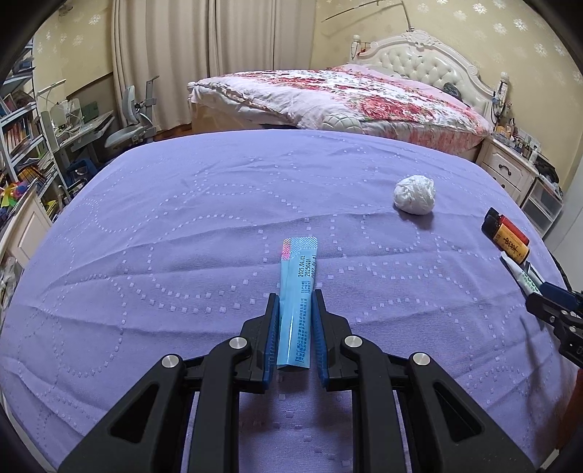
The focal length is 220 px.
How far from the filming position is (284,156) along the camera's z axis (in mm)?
271

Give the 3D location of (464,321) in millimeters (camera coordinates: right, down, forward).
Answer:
(125, 57, 123)

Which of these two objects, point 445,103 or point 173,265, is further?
point 445,103

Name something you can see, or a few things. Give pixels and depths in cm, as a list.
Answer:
- long blue sachet [297,291]: 12.2 cm
- purple table cloth [182,237]: 17.2 cm

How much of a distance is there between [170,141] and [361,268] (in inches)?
15.71

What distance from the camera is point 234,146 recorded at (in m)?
0.301

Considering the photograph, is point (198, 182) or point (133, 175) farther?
point (133, 175)

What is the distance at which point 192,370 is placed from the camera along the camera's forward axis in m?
0.066

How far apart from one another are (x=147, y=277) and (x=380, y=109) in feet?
2.216

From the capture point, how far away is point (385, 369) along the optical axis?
0.199ft

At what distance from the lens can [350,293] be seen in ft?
0.463

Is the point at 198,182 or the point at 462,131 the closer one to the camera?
the point at 198,182

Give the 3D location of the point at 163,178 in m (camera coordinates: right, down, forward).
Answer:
(-0.169, -0.085, 0.242)

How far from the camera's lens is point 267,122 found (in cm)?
59.4

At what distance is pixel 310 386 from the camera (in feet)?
0.333

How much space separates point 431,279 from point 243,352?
147mm

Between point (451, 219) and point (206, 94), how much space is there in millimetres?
1426

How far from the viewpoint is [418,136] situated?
2.098 ft
